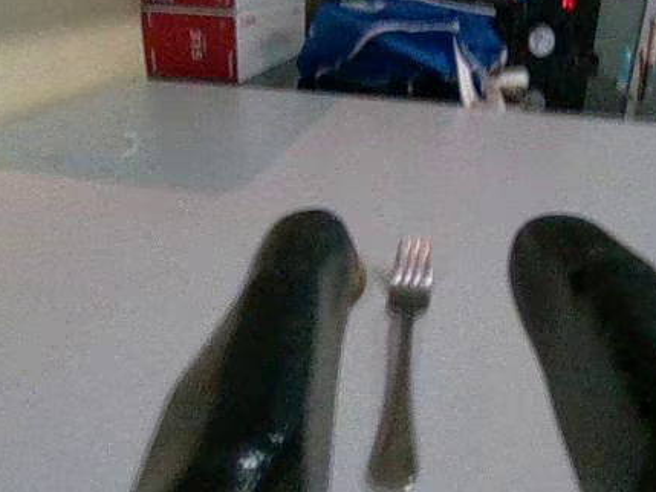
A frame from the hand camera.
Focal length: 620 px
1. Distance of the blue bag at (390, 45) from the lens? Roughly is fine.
In camera coordinates, the blue bag at (390, 45) has a depth of 87 centimeters.
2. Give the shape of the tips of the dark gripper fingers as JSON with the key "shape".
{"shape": "rounded"}
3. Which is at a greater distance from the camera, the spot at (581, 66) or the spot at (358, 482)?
Out of the spot at (581, 66) and the spot at (358, 482), the one further from the camera is the spot at (581, 66).
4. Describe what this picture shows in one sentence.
A metal fork lies on a pale tabletop between two dark gripper fingers, with a red and white box and a blue fabric item in the background.
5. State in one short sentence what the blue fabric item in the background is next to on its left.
It is next to a red and white box.
